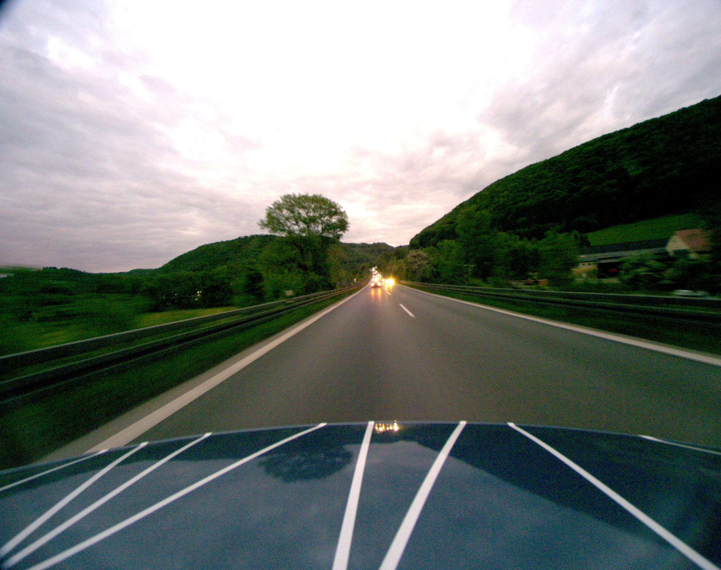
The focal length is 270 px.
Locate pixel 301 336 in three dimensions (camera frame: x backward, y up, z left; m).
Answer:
(-8.68, -1.62, 1.85)

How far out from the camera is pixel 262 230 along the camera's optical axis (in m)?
45.7

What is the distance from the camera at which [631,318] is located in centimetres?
643

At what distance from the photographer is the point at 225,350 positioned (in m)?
6.29

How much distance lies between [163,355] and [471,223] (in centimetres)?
3677

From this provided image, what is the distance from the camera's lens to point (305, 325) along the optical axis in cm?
1092

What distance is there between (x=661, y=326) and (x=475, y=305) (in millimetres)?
10182

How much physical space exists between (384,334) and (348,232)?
43.2m

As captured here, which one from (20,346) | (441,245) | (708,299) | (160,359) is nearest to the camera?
(160,359)

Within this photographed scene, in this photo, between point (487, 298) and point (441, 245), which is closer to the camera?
point (487, 298)

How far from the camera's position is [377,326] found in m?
10.1

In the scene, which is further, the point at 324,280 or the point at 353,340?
the point at 324,280

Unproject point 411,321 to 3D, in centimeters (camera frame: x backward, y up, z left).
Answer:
(-1093, -146, -206)

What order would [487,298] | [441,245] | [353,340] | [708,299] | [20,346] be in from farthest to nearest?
[441,245] → [708,299] → [487,298] → [20,346] → [353,340]

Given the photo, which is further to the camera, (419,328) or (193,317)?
(193,317)

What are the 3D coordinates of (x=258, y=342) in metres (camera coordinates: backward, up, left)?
(-7.73, -1.60, 2.84)

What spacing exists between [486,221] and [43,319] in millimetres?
42176

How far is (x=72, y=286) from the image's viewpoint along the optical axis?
1438 centimetres

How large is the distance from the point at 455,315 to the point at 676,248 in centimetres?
8216

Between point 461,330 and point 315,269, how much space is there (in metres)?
41.1

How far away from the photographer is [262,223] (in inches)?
1750

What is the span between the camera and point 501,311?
508 inches

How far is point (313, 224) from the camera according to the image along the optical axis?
140 feet
